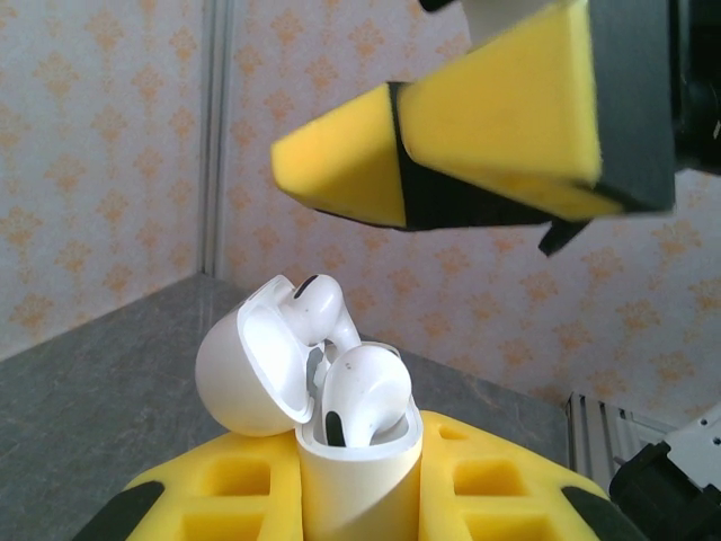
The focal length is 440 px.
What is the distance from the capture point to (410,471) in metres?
0.067

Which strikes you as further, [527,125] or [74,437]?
[74,437]

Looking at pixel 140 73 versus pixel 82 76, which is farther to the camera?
pixel 140 73

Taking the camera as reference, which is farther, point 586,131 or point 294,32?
point 294,32

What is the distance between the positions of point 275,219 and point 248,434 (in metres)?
0.796

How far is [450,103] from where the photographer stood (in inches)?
3.51

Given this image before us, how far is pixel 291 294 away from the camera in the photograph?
98 millimetres

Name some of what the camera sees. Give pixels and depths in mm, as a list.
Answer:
- case (358,475): 64 mm

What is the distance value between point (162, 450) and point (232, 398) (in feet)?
1.630

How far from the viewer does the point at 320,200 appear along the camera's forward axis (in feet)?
0.527

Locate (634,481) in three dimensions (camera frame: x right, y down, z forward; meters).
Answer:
(0.246, 0.185, 0.386)

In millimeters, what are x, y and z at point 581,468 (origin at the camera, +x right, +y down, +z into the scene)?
(289, 251, 560)

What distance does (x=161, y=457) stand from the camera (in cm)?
47.6

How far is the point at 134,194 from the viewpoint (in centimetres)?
72.0

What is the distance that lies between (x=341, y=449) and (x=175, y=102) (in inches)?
31.36

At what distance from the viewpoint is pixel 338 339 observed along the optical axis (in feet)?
0.325

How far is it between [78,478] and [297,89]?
62.5 centimetres

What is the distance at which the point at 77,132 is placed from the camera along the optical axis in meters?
0.602
